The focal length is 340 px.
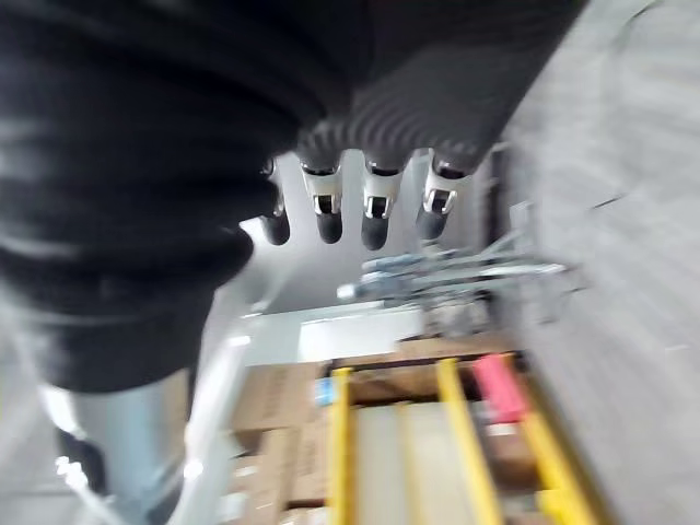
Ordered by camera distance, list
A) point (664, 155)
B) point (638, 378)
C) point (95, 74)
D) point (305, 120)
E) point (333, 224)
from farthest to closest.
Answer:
1. point (638, 378)
2. point (664, 155)
3. point (333, 224)
4. point (305, 120)
5. point (95, 74)

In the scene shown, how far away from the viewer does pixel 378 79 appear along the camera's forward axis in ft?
0.23

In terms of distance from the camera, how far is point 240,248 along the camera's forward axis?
7.2 centimetres

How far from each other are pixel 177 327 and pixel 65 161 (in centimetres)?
3.4

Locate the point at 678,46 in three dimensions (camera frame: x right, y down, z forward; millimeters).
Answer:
(698, -469, 682)

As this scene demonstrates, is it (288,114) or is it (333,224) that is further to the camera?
(333,224)

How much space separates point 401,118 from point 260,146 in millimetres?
40

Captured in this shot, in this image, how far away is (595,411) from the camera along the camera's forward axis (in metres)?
1.03

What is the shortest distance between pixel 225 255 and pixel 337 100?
3.9 cm

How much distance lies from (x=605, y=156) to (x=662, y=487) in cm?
84.0

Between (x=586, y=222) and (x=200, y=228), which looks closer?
(x=200, y=228)

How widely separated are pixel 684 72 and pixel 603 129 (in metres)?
0.20

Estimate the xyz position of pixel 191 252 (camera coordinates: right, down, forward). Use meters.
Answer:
(-0.026, -0.005, 0.064)

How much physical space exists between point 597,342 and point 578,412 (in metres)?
0.27

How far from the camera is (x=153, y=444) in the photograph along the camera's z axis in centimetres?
9.0

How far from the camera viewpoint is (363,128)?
87 mm

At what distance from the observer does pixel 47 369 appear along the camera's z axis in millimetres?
64

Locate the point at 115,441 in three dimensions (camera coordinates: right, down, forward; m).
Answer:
(-0.051, 0.038, 0.082)

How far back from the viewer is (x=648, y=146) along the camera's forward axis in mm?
781

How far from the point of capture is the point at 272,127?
0.205 ft

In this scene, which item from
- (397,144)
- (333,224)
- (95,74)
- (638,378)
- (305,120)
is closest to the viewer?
(95,74)

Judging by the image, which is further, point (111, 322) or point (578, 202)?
point (578, 202)

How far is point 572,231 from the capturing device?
1.01 meters
